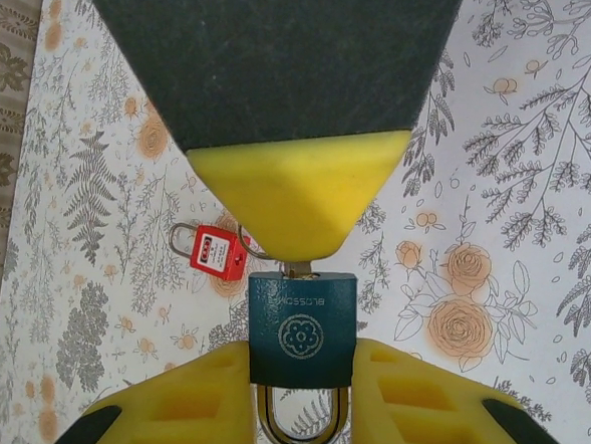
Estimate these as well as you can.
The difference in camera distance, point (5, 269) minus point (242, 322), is 0.200 m.
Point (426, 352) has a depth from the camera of 0.265 m.
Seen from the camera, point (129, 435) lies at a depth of 0.059 m.
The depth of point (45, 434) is 0.466 m.
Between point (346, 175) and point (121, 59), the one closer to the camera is point (346, 175).
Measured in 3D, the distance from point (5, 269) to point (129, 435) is 0.613 m.
